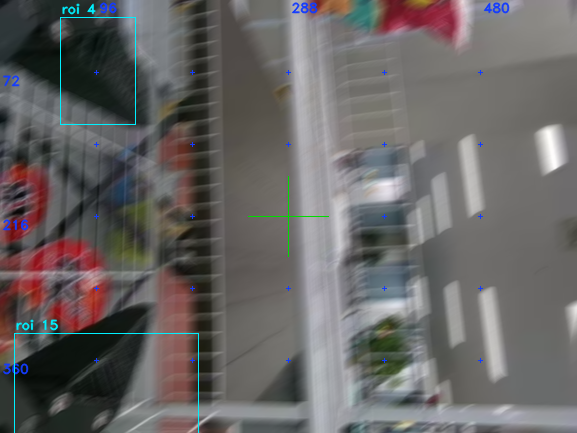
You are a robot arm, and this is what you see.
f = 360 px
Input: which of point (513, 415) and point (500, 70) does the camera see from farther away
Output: I think point (500, 70).
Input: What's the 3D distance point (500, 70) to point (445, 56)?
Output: Around 0.23 m.
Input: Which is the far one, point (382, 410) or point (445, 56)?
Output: Point (445, 56) lies farther out.
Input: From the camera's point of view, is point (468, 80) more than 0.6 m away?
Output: Yes
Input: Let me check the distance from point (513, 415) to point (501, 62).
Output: About 1.48 m.
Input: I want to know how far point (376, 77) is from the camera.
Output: It's roughly 1.55 m from the lens.
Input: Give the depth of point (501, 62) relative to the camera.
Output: Approximately 1.45 m.
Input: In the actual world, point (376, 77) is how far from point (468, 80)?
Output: Somewhere around 0.40 m.
